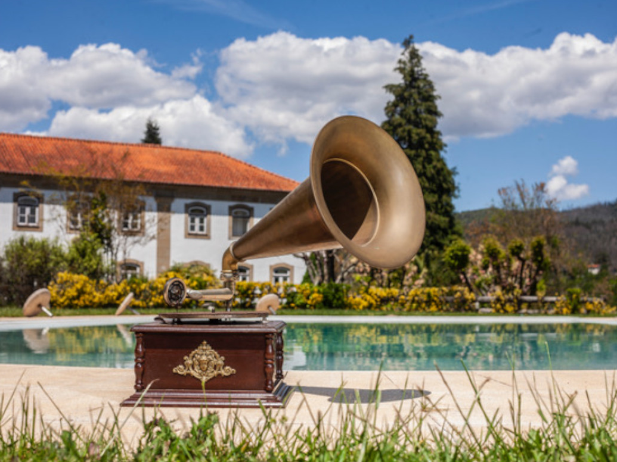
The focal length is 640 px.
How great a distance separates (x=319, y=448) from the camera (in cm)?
189

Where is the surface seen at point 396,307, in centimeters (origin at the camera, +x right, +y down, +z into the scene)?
(236, 205, 1698)

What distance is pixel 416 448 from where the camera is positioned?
181 centimetres

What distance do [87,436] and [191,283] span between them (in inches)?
565

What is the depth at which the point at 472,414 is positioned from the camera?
3396 millimetres

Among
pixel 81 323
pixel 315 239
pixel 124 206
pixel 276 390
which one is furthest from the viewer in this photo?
pixel 124 206

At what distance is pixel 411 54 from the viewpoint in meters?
31.5

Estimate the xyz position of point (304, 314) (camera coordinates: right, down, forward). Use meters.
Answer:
(-0.10, 1.94, 14.76)

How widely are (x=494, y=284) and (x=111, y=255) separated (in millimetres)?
11649

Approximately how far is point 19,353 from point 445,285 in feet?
48.3

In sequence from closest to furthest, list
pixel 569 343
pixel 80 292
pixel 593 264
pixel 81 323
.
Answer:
pixel 569 343 < pixel 81 323 < pixel 80 292 < pixel 593 264

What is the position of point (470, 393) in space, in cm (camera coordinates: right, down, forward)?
(103, 104, 404)

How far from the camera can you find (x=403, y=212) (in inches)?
149

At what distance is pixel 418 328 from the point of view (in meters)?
12.2

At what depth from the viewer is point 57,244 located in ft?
69.5

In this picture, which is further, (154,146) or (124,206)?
(154,146)

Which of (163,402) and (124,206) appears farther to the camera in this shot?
(124,206)

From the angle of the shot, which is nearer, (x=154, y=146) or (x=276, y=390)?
(x=276, y=390)

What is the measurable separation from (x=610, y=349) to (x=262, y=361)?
657cm

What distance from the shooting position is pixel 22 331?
10881 mm

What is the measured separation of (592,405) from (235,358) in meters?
2.05

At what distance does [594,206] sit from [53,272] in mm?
42120

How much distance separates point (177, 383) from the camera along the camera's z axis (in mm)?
3852
